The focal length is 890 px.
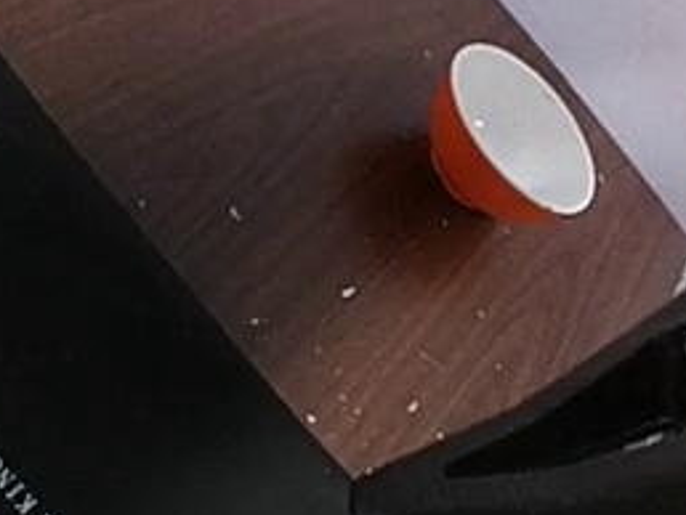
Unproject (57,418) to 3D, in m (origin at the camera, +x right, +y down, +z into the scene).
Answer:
(-0.105, 0.057, 0.312)

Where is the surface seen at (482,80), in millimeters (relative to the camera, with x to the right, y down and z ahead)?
(84, -108, 533)

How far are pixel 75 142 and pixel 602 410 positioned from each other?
0.981ft

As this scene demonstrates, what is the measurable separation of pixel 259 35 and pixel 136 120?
0.116 meters

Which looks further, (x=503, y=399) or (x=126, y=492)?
(x=503, y=399)

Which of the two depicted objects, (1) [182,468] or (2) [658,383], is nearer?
(2) [658,383]

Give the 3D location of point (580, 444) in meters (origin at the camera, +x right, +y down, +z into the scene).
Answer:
(0.039, 0.030, 0.141)

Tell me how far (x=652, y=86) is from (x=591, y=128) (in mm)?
83

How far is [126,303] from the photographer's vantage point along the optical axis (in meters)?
0.353

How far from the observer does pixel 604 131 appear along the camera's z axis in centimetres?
71.6

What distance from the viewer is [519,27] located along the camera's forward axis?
707mm

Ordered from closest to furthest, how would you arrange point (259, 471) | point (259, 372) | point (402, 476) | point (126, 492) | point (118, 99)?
point (402, 476) < point (126, 492) < point (259, 471) < point (259, 372) < point (118, 99)

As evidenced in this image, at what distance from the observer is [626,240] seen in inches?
25.46

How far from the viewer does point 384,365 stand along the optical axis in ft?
1.419

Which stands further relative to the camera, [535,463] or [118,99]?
[118,99]

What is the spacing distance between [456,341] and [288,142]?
0.138m

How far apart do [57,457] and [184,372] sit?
68mm

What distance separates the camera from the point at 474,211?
53.2 cm

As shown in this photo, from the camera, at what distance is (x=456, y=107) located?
1.577ft

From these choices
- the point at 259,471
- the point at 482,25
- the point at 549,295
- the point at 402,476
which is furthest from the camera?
the point at 482,25

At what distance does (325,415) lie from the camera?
39.5 centimetres

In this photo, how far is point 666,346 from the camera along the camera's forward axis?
144 mm

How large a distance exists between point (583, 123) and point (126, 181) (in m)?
0.433
